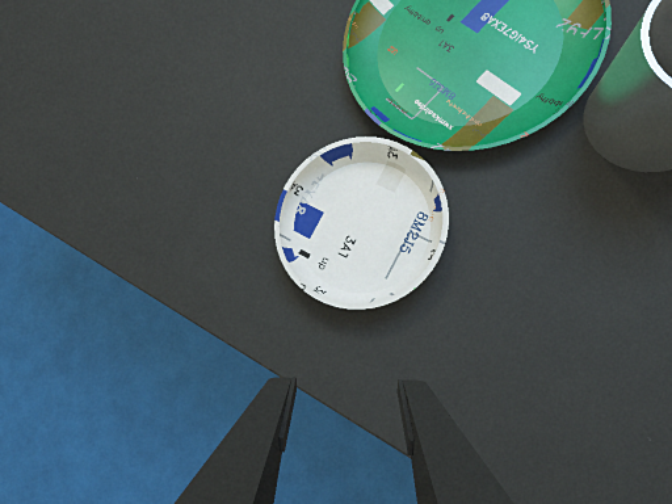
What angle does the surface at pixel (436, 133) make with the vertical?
Roughly 66°
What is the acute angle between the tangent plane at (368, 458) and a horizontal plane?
Roughly 0°
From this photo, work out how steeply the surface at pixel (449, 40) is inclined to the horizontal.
Roughly 0°
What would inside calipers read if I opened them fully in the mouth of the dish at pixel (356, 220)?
Roughly 112 mm
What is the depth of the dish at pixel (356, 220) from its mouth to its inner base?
Roughly 17 mm
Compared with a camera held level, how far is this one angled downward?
Roughly 72°
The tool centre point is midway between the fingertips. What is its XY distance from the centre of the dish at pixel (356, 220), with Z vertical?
Roughly 89 mm
